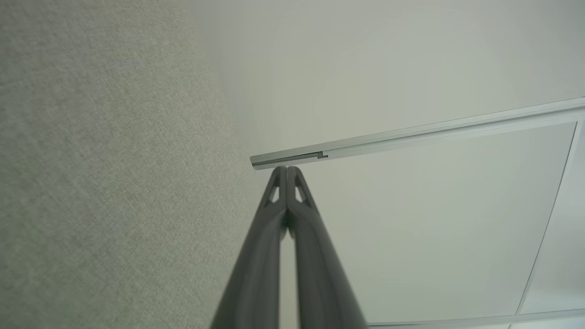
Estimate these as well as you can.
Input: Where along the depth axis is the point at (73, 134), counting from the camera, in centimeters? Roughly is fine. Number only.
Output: 14
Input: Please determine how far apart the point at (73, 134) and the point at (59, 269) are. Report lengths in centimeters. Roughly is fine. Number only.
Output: 8
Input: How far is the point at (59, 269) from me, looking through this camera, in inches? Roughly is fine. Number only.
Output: 5
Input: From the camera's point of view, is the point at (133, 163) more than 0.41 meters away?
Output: Nope.
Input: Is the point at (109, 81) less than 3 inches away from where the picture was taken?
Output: Nope.
